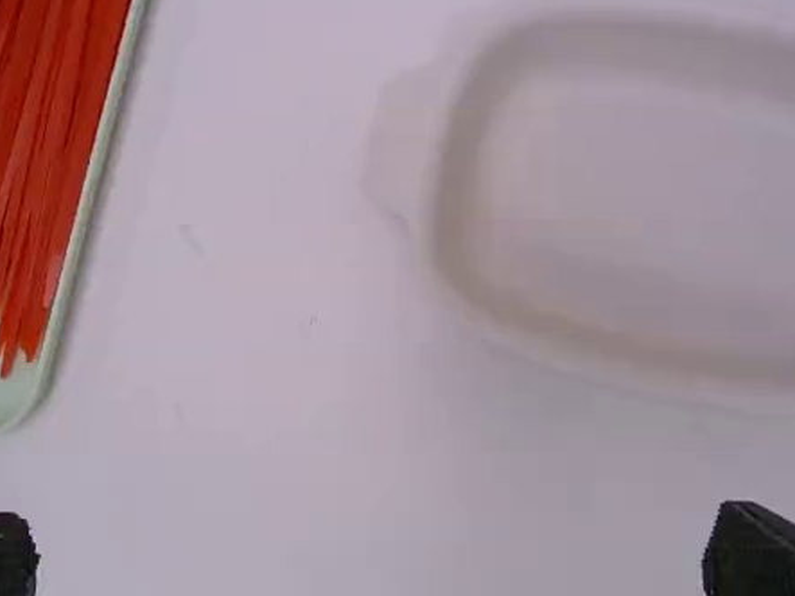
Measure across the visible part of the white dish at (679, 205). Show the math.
Actual size ~ 14.5 cm
Opposite edges: (616, 382), (689, 19)
Size in the image = sqrt((689 - 616)**2 + (382 - 19)**2) = 370 px
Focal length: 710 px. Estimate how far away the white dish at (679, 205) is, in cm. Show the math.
Depth = focal length * actual size / size in the image = 710 * 14.5 / 370 = 27.8 cm
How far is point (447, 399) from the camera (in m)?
0.315
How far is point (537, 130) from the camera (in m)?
0.311
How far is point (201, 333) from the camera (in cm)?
33.8
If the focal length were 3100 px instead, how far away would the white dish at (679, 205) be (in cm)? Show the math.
Depth = focal length * actual size / size in the image = 3100 * 14.5 / 370 = 121.5 cm
